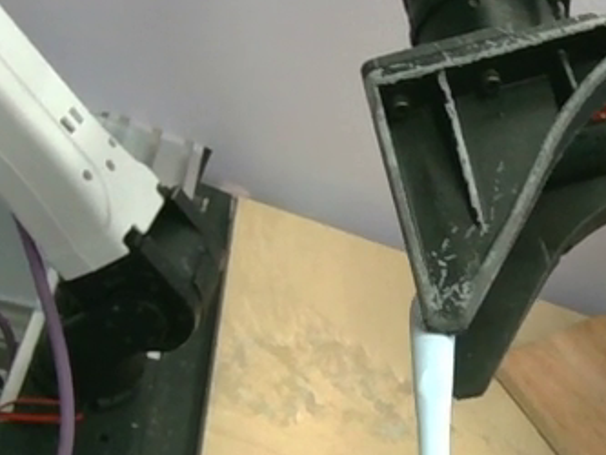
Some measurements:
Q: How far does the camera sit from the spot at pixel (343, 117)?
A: 76.2 cm
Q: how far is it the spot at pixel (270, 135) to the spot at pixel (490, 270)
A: 56.2 cm
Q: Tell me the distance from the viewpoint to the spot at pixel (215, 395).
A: 59.0 cm
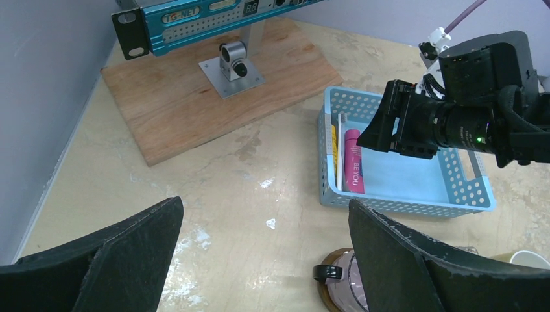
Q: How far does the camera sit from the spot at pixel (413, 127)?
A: 37.3 cm
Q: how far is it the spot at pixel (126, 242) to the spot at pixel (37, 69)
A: 46.0 cm
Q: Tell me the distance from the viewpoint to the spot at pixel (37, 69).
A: 40.3 cm
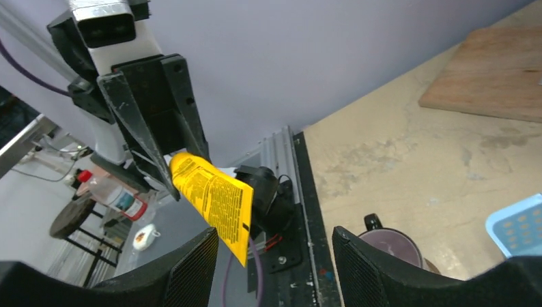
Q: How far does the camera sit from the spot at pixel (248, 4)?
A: 60.3 cm
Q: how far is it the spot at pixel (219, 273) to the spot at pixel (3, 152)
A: 114.6 cm
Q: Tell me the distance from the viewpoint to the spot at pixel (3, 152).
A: 118.7 cm
